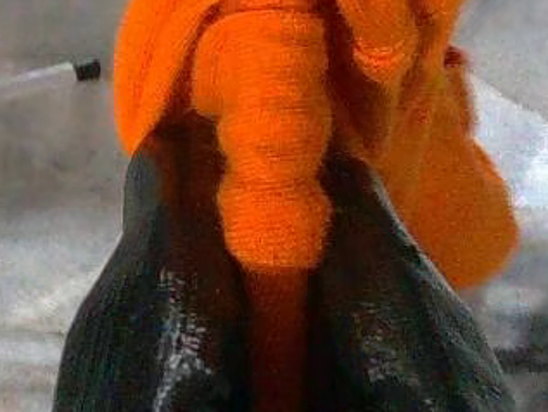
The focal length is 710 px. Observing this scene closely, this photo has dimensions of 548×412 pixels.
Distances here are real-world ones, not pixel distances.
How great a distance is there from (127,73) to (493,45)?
2.417ft

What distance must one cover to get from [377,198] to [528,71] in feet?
2.45

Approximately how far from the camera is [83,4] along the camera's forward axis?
2.644 ft

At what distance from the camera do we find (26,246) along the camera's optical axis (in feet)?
2.44

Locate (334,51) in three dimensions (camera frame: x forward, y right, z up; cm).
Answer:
(8.3, 0.7, 1.9)

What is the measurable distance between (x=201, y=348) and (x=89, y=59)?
0.77 meters

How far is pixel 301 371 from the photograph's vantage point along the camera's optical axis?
0.213 ft

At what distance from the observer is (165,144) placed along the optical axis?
0.07 meters

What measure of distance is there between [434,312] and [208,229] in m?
0.02

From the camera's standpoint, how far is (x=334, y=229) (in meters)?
0.07

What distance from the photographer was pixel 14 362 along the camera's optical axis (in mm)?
717

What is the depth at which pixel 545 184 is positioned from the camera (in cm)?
73.1

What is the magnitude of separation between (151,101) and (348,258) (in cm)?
3.6

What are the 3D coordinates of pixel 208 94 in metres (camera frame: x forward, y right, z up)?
(0.077, -0.007, 0.012)

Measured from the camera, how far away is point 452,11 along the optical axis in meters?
0.09

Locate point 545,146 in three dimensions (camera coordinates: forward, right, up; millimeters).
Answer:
(739, 276, 63)

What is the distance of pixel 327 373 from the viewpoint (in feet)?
0.20
